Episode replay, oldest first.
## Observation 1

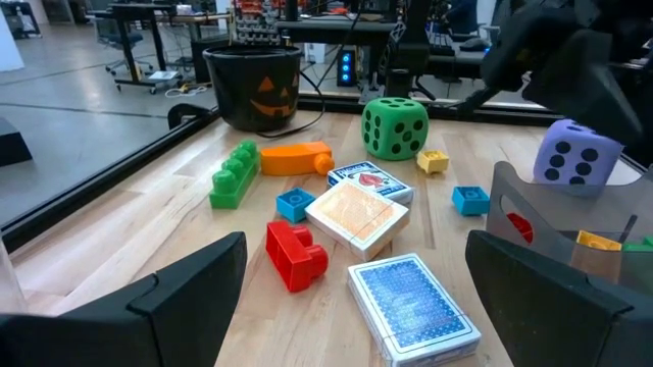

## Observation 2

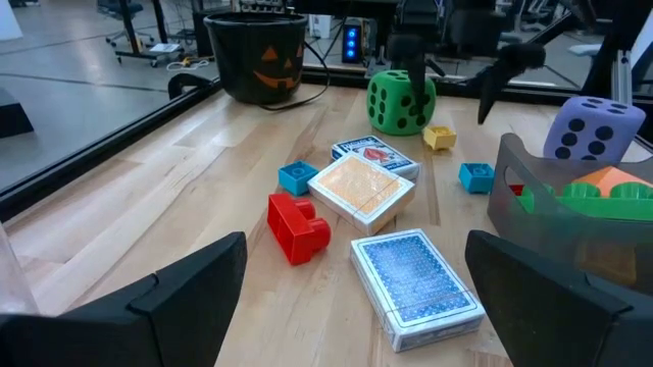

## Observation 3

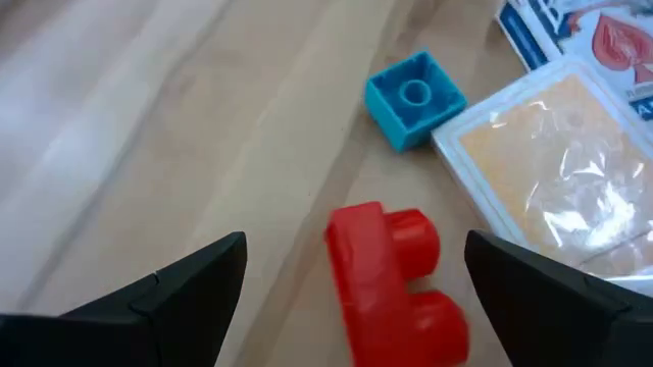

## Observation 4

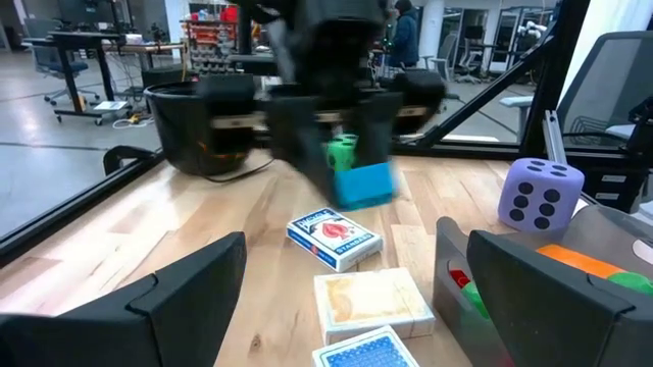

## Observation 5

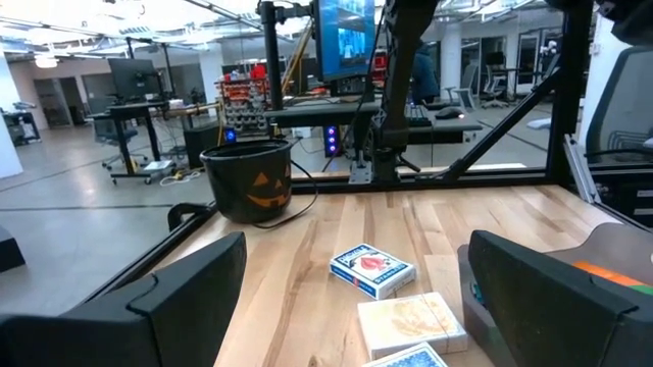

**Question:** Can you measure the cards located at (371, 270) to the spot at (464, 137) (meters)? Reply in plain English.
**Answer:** distance from the cards located at (371, 270) to the spot at (464, 137) is roughly 0.900 metres

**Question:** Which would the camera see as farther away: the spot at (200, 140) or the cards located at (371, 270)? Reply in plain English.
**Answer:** Ranking the spot at (200, 140) and the cards located at (371, 270) by depth, the farther comes out as the spot at (200, 140).

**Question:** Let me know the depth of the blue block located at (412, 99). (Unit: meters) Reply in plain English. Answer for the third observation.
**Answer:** The range from the camera to the blue block located at (412, 99) is 0.148 metres.

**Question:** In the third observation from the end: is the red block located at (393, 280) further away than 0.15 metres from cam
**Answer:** No

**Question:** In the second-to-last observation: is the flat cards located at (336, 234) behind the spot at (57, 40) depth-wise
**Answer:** No

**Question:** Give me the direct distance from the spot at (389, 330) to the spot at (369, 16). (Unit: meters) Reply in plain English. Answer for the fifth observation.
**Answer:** Straight-line distance, the spot at (389, 330) to the spot at (369, 16): 1.318 metres.

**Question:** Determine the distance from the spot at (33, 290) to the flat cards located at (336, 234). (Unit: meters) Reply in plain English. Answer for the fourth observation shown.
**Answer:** The distance separating the spot at (33, 290) and the flat cards located at (336, 234) is roughly 0.300 metres.

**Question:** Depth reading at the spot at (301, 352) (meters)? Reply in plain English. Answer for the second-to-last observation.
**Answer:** Judging by eye, the spot at (301, 352) is 0.261 metres from the camera.

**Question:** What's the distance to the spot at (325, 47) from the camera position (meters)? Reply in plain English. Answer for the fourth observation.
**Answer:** From where the picture was taken, the spot at (325, 47) is about 0.228 metres away.

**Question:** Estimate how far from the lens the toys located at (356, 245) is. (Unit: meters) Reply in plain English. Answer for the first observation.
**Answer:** The camera is separated from the toys located at (356, 245) by 0.315 metres.

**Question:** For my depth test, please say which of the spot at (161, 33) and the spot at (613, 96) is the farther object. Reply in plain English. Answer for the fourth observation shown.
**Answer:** Given the spot at (161, 33) and the spot at (613, 96), the farther one from the lens is the spot at (161, 33).

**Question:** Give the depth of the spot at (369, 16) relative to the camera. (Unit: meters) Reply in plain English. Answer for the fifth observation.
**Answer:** The distance between the lens and the spot at (369, 16) is 1.337 metres.

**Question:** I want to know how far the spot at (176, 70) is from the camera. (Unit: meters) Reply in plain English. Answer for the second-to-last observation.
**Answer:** Along the camera's viewing axis, the spot at (176, 70) is 4.281 metres out.

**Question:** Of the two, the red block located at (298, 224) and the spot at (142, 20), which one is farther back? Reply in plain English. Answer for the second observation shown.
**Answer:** Between the red block located at (298, 224) and the spot at (142, 20), the object deeper in the scene is the spot at (142, 20).

